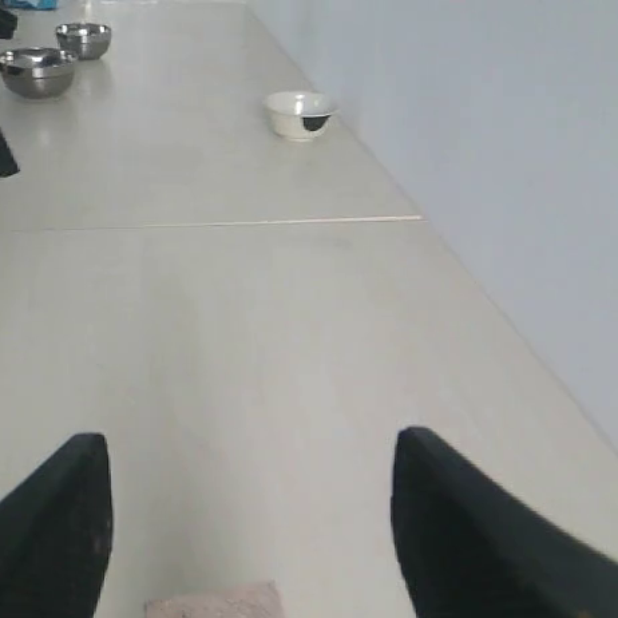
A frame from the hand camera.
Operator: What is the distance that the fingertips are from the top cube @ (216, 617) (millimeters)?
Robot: About 90 millimeters from the top cube @ (216, 617).
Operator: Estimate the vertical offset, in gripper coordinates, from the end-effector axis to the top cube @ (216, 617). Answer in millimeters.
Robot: The gripper should go 78 millimeters down.
